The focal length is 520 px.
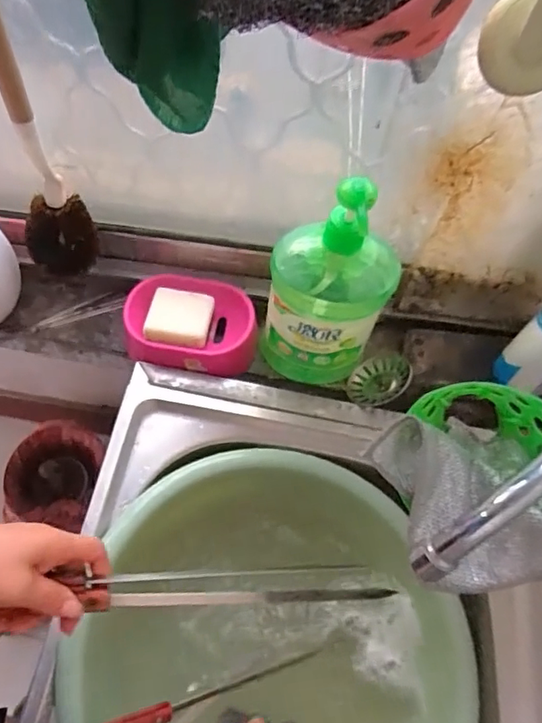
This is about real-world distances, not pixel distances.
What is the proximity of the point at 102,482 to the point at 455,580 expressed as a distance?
342mm

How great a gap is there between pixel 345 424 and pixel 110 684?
0.357 metres

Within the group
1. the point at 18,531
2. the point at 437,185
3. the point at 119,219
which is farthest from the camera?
the point at 119,219

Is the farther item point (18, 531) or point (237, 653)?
point (237, 653)

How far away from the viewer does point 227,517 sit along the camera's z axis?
0.595 metres

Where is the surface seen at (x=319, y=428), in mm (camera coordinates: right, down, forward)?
(51, 76, 593)

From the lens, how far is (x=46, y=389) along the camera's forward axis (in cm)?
113.5

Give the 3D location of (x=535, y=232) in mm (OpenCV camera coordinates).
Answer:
(250, -123, 532)

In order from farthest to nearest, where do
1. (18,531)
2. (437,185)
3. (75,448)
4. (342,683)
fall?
(75,448)
(342,683)
(437,185)
(18,531)

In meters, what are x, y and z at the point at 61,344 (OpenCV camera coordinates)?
(-0.269, -0.021, 0.643)

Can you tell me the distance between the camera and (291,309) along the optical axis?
0.526 meters

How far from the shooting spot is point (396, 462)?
404 mm

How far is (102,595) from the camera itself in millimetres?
406

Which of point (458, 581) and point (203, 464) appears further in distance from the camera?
point (203, 464)

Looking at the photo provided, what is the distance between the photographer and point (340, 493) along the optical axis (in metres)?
0.589

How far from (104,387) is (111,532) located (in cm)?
61.4

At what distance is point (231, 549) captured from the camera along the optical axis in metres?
0.605

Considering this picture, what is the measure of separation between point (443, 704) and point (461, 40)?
590 mm

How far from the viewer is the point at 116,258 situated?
25.52 inches

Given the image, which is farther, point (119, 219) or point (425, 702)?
point (119, 219)

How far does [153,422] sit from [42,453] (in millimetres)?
608

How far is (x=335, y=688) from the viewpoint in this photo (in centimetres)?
55.2

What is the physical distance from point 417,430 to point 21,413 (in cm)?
113.6
